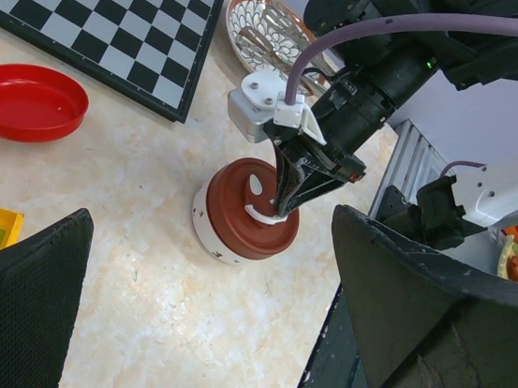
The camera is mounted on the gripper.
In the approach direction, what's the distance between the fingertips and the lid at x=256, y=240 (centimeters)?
About 13.6 cm.

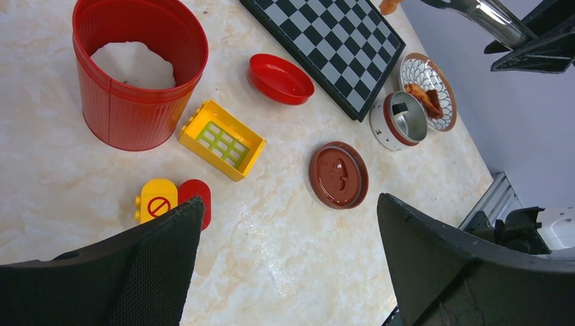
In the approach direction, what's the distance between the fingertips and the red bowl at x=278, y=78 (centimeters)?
About 34.7 cm.

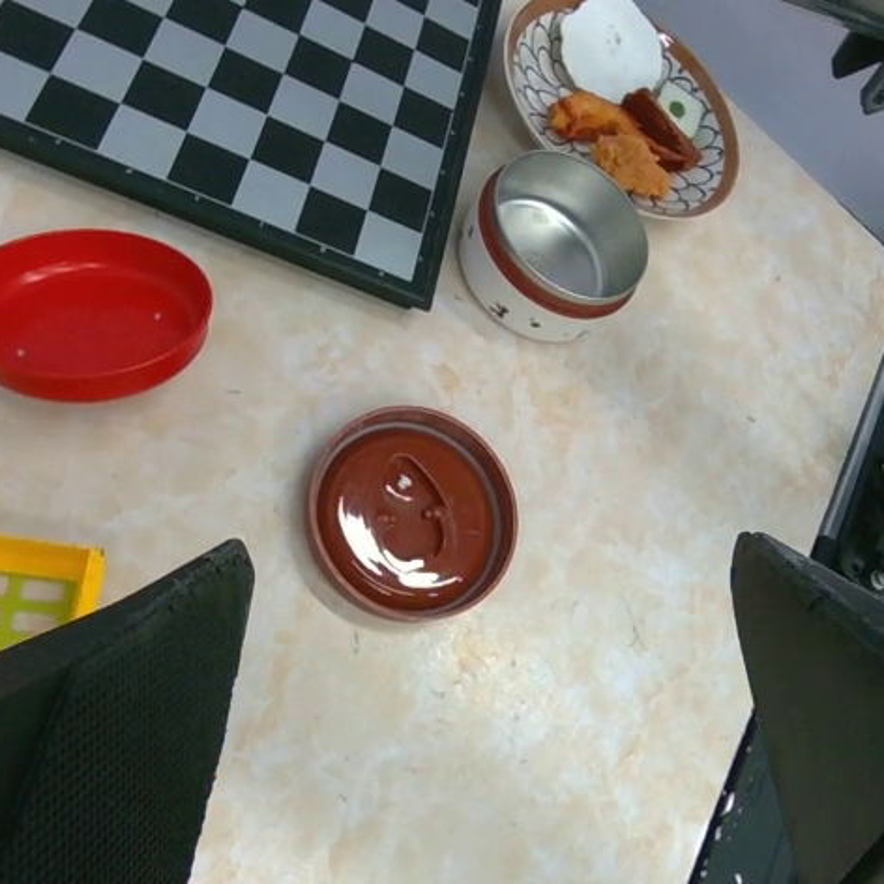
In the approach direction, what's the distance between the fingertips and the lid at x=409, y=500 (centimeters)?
About 18.3 cm.

